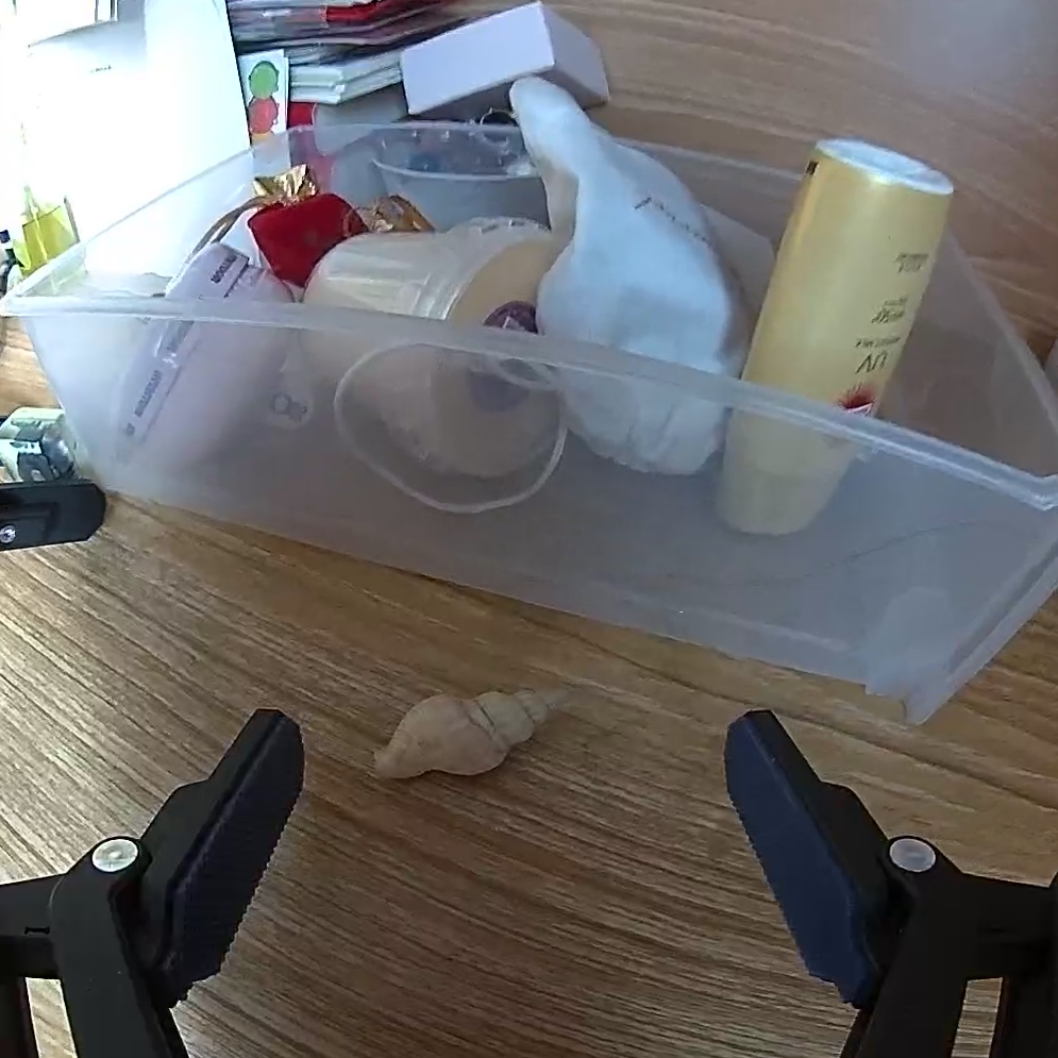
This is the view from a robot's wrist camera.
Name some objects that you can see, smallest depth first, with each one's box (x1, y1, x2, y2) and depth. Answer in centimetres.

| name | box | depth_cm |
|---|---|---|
| yellow sunscreen bottle | [719, 139, 953, 535] | 10.4 |
| white round container | [305, 219, 564, 510] | 12.2 |
| beige spiral seashell | [374, 689, 568, 778] | 12.9 |
| white cloth bag | [510, 78, 769, 474] | 13.5 |
| red pouch | [249, 194, 366, 289] | 19.2 |
| white box | [401, 2, 609, 115] | 22.0 |

